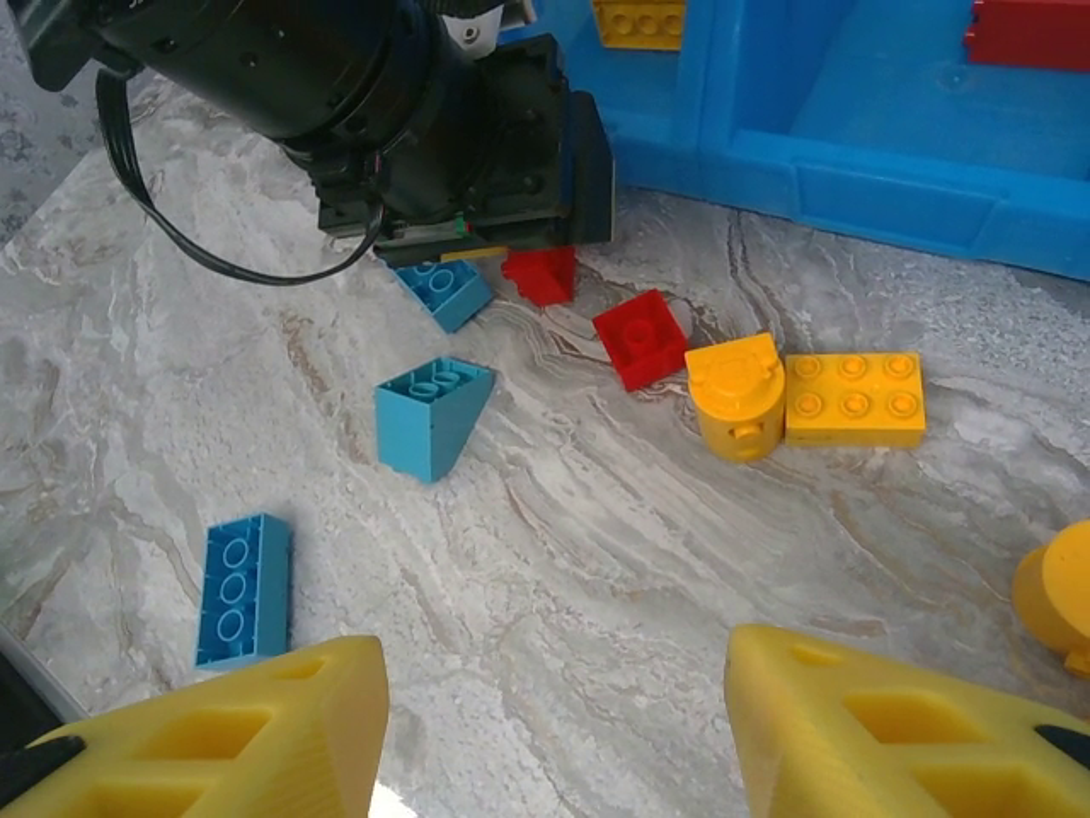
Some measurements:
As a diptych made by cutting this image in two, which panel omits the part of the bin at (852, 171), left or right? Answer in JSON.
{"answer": "left"}
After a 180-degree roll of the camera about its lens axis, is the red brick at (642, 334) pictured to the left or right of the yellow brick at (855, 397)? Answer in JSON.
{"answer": "right"}
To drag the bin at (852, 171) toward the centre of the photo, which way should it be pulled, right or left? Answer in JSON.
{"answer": "left"}
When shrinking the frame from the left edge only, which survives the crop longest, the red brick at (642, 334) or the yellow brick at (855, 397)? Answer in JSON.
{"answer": "the yellow brick"}
